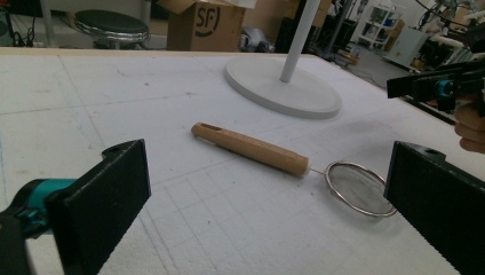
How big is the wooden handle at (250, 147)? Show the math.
Physical size ~ 12.1 cm
Edge pixels: (194, 126), (307, 168)
Apparent size = sqrt((307 - 194)**2 + (168 - 126)**2) = 121 px
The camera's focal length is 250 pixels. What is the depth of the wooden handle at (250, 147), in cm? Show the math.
Distance from the camera = focal length * physical size / apparent size = 250 * 12.1 / 121 = 25.0 cm
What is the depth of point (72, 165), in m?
0.190
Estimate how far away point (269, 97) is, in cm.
35.7
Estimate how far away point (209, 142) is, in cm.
25.8
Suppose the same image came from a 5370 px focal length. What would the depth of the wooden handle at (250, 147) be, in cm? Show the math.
Distance from the camera = focal length * physical size / apparent size = 5370 * 12.1 / 121 = 537.0 cm
